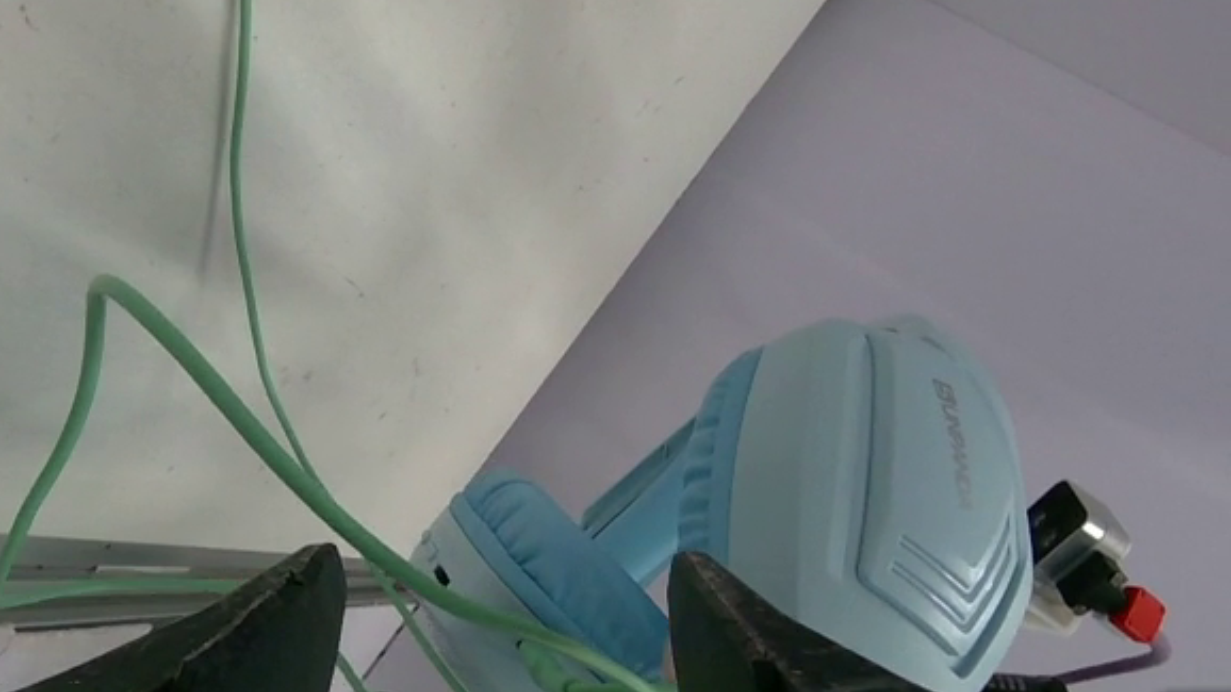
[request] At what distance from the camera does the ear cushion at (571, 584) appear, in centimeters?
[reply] Approx. 21.8 cm
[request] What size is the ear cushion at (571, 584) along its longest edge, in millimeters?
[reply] Approx. 73 mm
